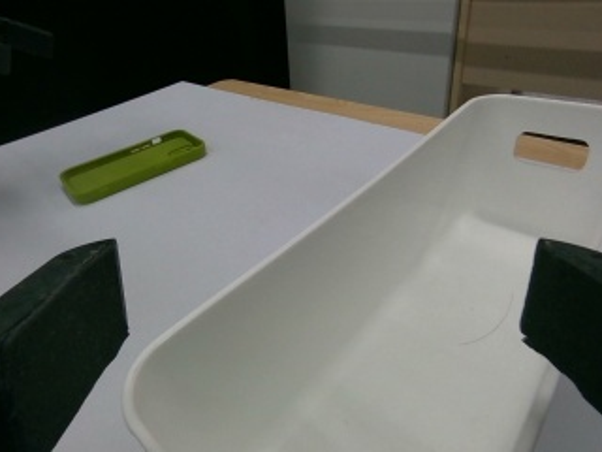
**What distance is the point at (269, 74) from the camera at? Give it in inches.**
67 inches

**How much is the distance from the point at (535, 23) to the point at (172, 390)? Give it in inches.**
59 inches

**In this image, is the point at (535, 23) over 22 inches away from the camera? Write 1 for yes and 0 for no.**
1

**The point at (595, 193) is how far from the point at (269, 74)? Give it in inches.**
63 inches

